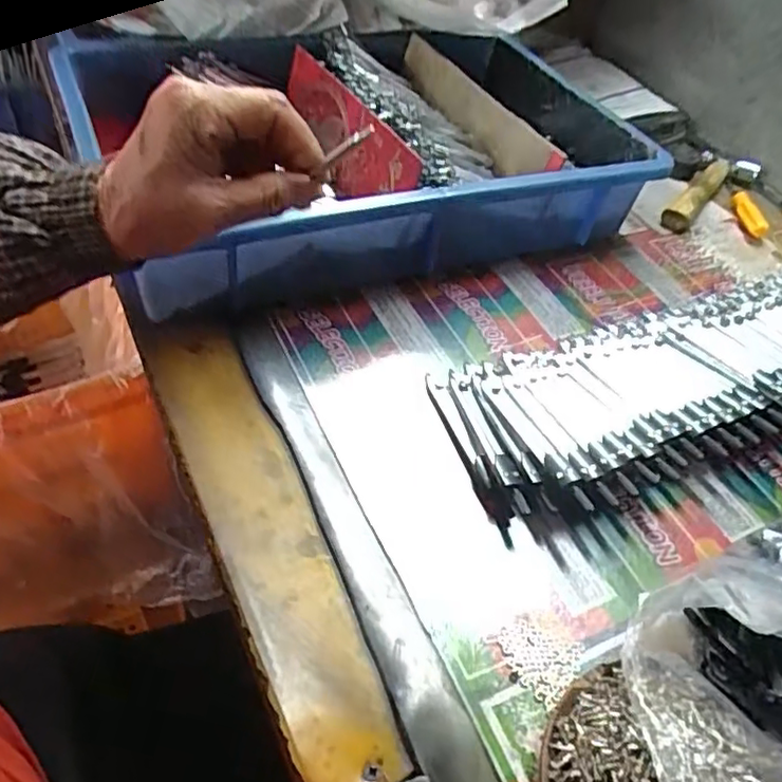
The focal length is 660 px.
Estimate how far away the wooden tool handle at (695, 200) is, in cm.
63.8
